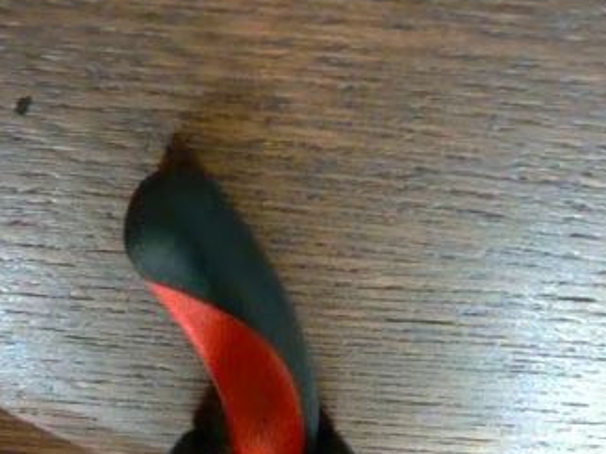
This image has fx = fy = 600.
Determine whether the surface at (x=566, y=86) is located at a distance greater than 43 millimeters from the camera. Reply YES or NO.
YES
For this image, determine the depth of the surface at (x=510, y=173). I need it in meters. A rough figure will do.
Looks like 0.07 meters.
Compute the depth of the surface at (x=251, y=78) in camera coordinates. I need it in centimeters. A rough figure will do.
7 centimeters, roughly.
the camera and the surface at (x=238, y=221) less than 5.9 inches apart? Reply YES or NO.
YES
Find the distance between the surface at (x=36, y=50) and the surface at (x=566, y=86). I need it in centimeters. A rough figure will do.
Somewhere around 6 centimeters.
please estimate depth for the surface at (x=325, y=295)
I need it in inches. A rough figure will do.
3 inches or so.
